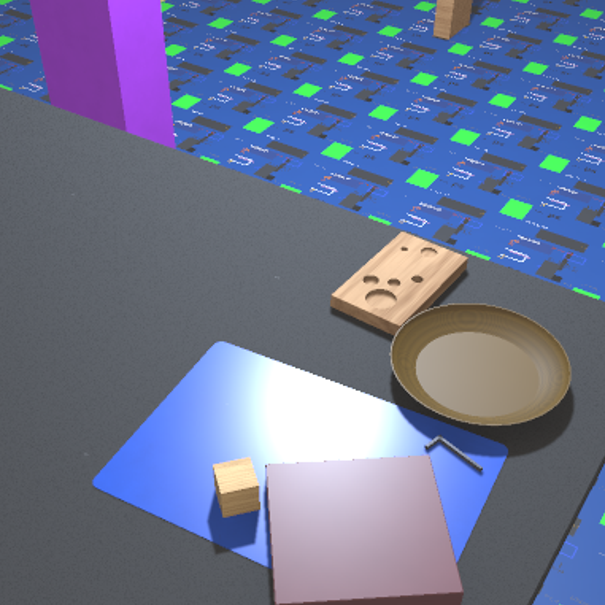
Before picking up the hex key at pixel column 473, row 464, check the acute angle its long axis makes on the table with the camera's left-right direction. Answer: 48°
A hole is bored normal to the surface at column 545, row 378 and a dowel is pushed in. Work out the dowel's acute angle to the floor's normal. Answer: 25°
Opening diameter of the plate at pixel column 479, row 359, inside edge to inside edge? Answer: 19 cm
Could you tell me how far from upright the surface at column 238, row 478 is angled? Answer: 90°
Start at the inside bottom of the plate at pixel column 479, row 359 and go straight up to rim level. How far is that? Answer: 2 cm
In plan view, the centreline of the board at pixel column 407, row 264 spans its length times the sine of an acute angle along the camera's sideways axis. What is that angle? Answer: 35°
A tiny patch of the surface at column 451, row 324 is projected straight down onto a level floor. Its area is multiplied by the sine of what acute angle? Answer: 63°
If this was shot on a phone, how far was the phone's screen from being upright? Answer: 39°
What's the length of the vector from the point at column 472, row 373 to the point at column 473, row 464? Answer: 13 cm
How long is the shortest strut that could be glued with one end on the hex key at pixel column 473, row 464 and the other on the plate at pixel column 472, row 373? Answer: 2 cm
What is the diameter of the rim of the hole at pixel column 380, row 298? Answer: 4 cm
